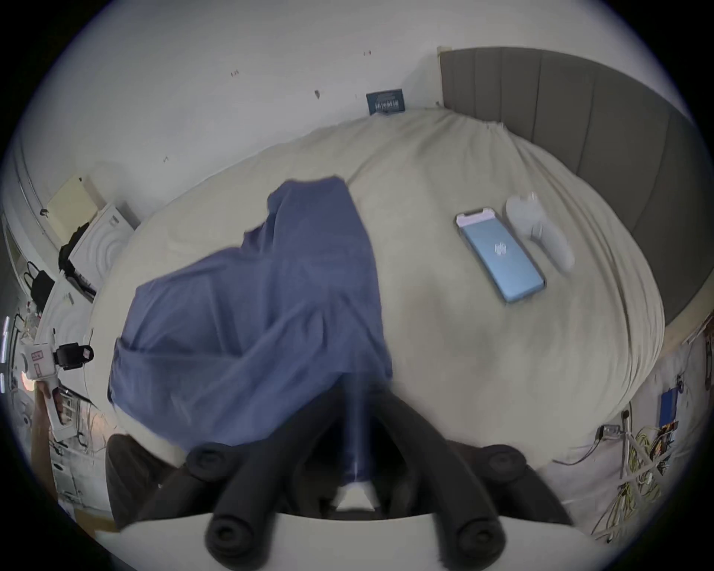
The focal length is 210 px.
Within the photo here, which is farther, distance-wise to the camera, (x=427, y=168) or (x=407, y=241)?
(x=427, y=168)

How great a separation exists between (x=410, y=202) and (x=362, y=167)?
0.149 metres

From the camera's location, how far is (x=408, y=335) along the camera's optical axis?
203 mm

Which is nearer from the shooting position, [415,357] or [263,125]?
[415,357]

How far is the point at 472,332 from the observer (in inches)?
7.43

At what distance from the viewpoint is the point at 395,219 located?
296mm

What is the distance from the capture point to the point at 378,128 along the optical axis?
21.37 inches

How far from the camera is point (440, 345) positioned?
19.0cm

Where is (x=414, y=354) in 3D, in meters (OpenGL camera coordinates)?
(0.055, -0.066, -0.191)

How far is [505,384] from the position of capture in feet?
0.500

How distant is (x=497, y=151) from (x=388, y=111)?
64.3 cm

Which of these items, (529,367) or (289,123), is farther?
(289,123)

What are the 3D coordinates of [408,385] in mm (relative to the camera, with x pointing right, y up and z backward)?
(46, -91, -176)

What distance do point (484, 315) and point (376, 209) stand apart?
217 mm

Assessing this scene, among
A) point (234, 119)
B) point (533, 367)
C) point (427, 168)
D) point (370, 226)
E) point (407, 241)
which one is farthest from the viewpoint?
point (234, 119)

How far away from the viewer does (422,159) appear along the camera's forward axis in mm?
367

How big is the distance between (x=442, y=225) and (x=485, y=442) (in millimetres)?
264

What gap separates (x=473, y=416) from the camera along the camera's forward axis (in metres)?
0.146

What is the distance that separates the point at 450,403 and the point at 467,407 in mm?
17

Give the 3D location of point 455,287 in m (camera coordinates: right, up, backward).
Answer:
(0.111, -0.002, -0.221)

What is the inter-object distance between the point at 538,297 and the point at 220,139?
4.357 feet

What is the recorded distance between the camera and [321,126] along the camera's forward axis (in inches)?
30.13

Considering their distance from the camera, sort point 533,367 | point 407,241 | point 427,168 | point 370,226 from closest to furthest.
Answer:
point 533,367
point 407,241
point 370,226
point 427,168
